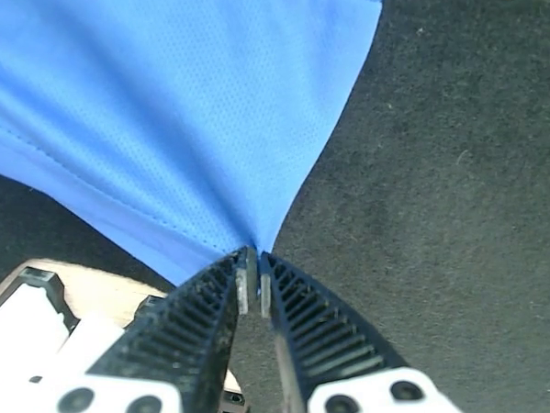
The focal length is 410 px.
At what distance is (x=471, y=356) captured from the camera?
0.191m

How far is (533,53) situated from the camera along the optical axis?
0.433 ft

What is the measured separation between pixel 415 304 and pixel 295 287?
0.299ft

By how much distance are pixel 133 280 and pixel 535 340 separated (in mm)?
181

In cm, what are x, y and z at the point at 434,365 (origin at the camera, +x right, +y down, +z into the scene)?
(7.6, 7.5, 19.6)

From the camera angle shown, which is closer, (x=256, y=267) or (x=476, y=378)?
(x=256, y=267)

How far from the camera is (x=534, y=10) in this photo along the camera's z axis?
0.127 m

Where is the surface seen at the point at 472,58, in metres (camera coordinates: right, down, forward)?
(0.065, -0.049, 0.135)

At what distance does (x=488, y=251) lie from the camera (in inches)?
6.52

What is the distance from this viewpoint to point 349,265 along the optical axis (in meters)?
0.175

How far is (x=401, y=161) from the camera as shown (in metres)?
0.152

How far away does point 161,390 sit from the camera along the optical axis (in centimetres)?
7.5

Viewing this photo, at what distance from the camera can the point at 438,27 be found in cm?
13.1

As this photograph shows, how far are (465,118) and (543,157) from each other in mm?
32

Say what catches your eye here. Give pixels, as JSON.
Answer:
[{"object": "blue shirt", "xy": [166, 118]}]

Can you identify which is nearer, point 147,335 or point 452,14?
point 147,335

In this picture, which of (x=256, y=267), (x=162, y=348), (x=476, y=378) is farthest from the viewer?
(x=476, y=378)

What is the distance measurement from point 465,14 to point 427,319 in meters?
0.124
